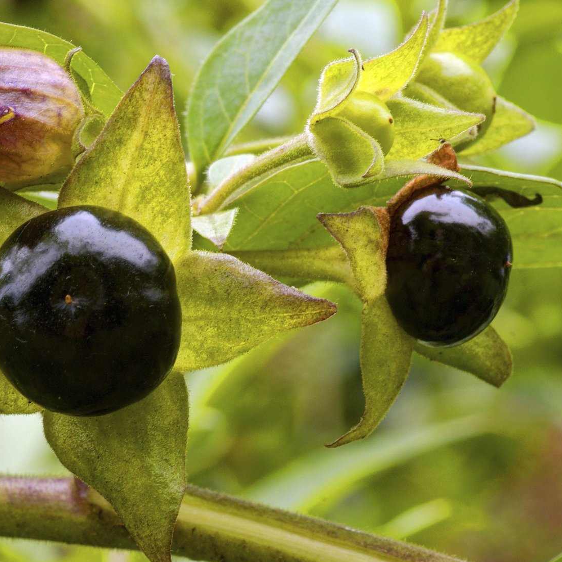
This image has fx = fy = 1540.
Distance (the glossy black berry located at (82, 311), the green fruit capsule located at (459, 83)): 42 millimetres.
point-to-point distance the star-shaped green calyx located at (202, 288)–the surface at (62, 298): 12 millimetres.
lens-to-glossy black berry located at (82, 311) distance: 110 millimetres.
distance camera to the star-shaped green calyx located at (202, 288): 117 millimetres.
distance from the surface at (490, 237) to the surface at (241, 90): 35 millimetres.
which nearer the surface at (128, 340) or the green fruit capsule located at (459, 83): The surface at (128, 340).
